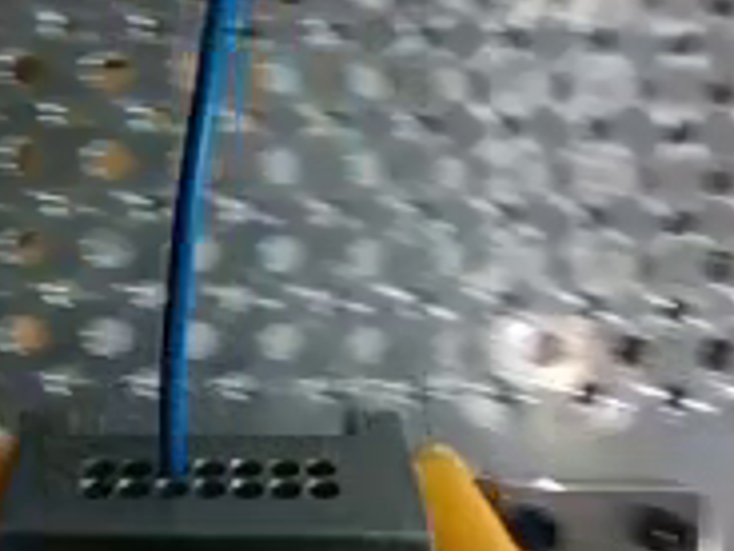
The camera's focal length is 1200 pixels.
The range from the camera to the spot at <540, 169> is 28.4 cm.
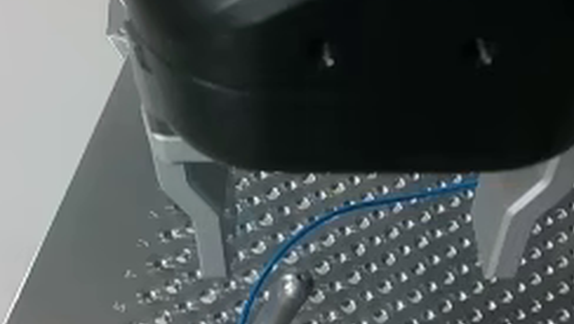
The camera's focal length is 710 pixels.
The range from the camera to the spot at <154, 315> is 37.6 cm.
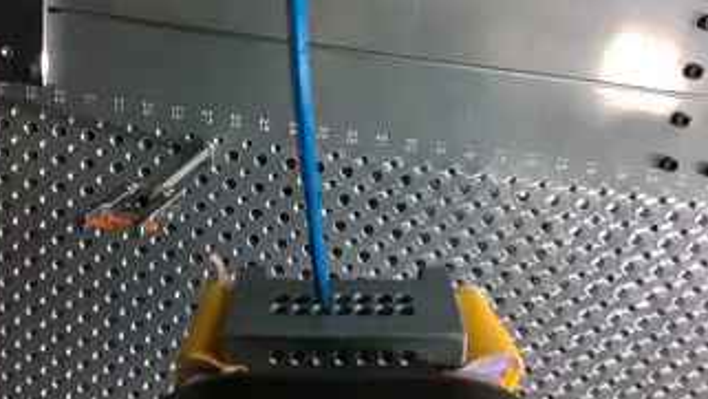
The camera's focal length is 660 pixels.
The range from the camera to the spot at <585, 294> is 47.3 cm.
